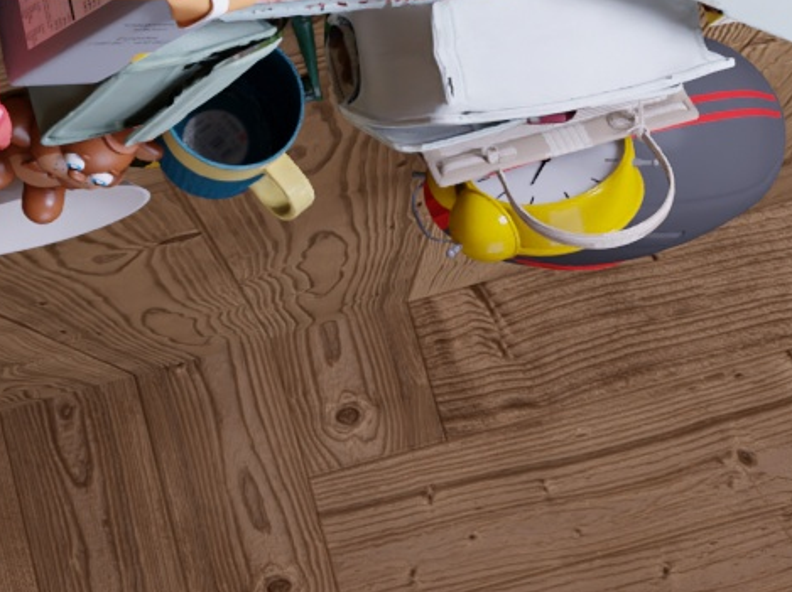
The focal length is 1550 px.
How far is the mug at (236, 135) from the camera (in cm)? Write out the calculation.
Edges: (277, 49), (278, 217)
Actual size ≈ 10.1 cm
Apparent size = √((278 − 277)² + (217 − 49)²) = 168 px
Depth = focal length × actual size / apparent size = 1550 × 10.1 / 168 = 93.2 cm
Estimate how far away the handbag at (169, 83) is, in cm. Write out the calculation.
Edges: (38, 129), (281, 38)
Actual size ≈ 13.1 cm
Apparent size = √((281 − 38)² + (129 − 38)²) = 259 px
Depth = focal length × actual size / apparent size = 1550 × 13.1 / 259 = 78.4 cm
